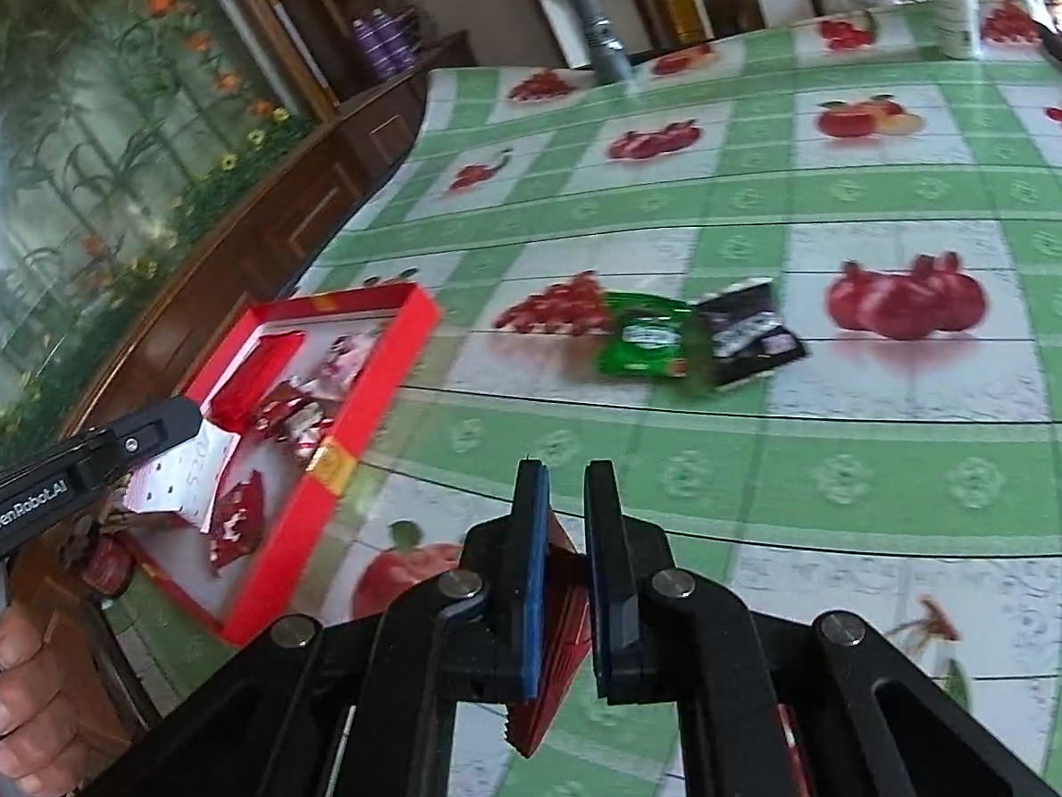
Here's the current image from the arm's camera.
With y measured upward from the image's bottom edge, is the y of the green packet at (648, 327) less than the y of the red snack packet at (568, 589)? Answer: no
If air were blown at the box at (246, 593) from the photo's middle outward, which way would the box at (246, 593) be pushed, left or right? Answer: left
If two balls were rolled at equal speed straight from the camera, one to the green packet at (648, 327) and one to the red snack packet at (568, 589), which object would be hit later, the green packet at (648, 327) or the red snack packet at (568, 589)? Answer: the green packet
